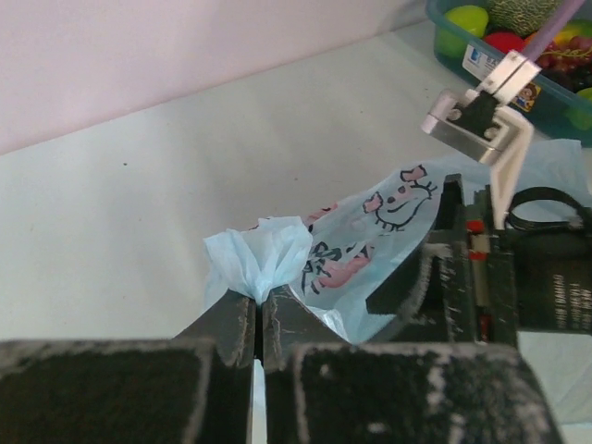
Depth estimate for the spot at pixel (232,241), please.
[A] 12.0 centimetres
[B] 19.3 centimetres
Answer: [A] 12.0 centimetres
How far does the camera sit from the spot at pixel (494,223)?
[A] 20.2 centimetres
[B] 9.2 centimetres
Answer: [A] 20.2 centimetres
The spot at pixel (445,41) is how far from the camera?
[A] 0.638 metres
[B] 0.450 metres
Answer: [A] 0.638 metres
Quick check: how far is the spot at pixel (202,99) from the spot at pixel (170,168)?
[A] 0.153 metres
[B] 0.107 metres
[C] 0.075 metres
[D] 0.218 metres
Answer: [A] 0.153 metres
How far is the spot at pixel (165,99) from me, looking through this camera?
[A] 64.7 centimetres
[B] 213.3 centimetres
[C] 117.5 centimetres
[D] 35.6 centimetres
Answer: [A] 64.7 centimetres
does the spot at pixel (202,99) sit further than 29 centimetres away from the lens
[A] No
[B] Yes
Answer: [B] Yes
